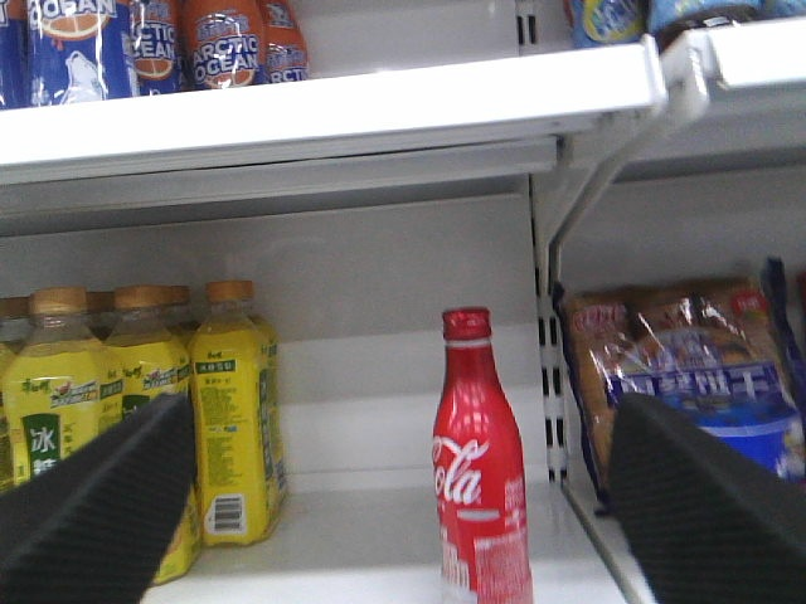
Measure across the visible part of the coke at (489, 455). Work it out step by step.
Actual size ≈ 5.2 cm
Opposite edges: (432, 460), (521, 453)
Size in pixels = sqrt((521 - 432)^2 + (460 - 453)^2) = 89 px
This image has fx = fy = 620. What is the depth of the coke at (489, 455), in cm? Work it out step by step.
Depth = focal length * actual size / size in pixels = 620 * 5.2 / 89 = 36.2 cm
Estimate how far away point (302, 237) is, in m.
0.62
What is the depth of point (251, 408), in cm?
52.5
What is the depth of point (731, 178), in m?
0.60
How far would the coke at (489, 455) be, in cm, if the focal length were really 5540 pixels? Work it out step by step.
Depth = focal length * actual size / size in pixels = 5540 * 5.2 / 89 = 323.7 cm
